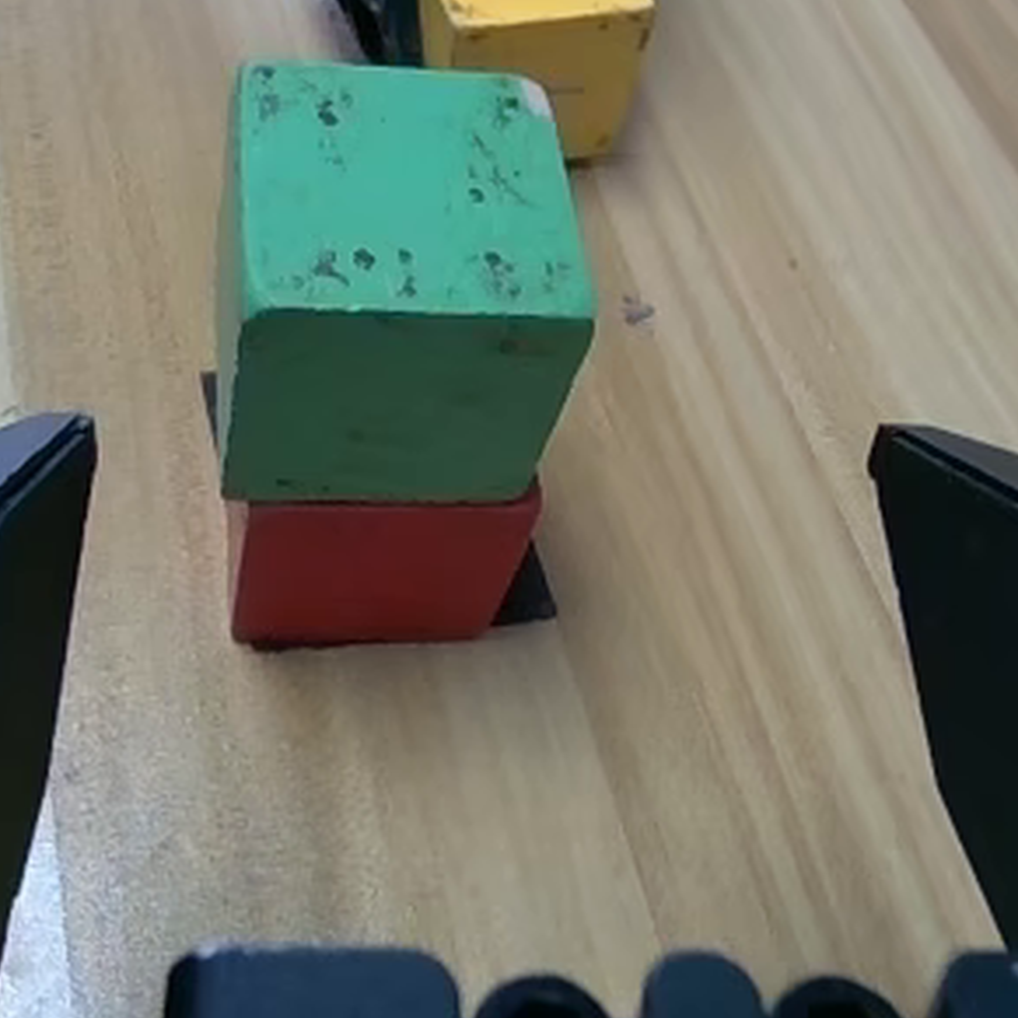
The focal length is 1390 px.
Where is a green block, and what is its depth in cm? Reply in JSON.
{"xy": [407, 281], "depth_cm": 15.2}
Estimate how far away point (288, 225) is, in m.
0.154
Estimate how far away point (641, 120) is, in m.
0.299
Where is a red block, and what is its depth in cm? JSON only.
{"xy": [383, 571], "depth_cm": 19.7}
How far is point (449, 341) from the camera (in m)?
0.155
